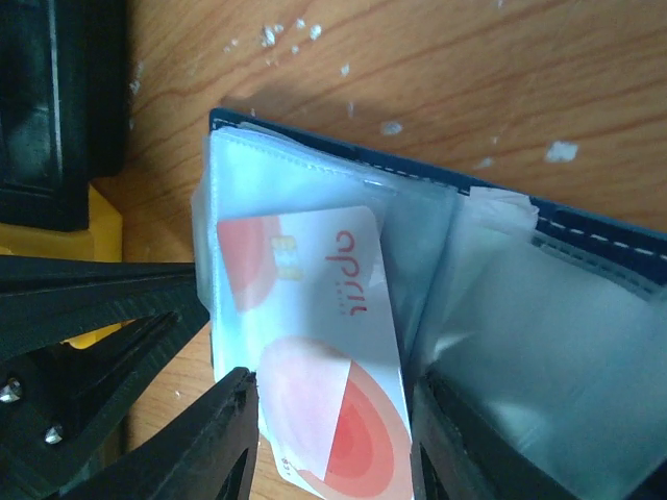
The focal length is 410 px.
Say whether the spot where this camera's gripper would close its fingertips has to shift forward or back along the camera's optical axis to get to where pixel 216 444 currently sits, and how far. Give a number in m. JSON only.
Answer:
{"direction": "back", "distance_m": 0.030}

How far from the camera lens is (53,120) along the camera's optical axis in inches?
5.25

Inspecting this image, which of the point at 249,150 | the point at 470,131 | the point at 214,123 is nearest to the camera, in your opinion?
the point at 470,131

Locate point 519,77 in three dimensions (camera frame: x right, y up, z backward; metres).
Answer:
(0.033, 0.030, -0.071)

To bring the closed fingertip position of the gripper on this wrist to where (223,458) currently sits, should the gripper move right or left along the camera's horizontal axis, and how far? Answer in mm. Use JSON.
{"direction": "left", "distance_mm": 21}

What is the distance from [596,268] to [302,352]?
0.229 ft

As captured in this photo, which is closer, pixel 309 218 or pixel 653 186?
pixel 653 186

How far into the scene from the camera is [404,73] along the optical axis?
8.5 cm

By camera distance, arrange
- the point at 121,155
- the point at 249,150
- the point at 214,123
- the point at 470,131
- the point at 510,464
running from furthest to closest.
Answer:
1. the point at 121,155
2. the point at 214,123
3. the point at 249,150
4. the point at 470,131
5. the point at 510,464

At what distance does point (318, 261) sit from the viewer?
96mm

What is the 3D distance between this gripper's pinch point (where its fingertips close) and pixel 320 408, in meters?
0.018

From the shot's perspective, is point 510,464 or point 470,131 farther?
point 470,131

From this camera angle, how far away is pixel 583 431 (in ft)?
0.240

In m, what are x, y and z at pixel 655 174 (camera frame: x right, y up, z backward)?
(0.050, 0.011, -0.062)

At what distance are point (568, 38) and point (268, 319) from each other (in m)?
0.090

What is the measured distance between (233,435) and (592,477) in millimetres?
66

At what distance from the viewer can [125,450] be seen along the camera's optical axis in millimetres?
291

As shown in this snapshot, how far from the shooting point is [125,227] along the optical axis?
0.200 meters

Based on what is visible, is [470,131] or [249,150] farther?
[249,150]

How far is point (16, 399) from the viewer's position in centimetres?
11.4

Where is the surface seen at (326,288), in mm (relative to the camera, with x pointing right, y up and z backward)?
(-2, -9, -97)

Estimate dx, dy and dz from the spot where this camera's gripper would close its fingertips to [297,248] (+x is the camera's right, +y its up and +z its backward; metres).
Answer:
(-0.010, 0.032, -0.003)

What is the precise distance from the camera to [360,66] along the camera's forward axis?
92mm

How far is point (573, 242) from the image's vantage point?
7.0 cm

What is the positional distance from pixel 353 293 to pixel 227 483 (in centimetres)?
4.6

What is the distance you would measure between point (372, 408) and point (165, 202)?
11.9 cm

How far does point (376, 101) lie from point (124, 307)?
0.096 meters
